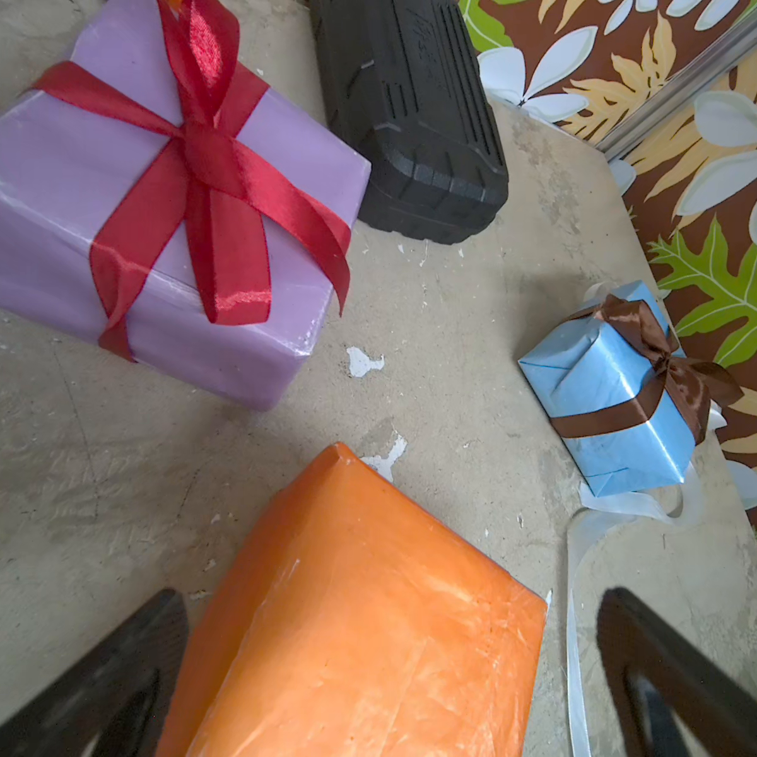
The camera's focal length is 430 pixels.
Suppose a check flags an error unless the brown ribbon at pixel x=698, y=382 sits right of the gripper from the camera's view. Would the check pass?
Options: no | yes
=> yes
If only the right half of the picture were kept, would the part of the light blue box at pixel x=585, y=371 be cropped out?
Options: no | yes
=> no
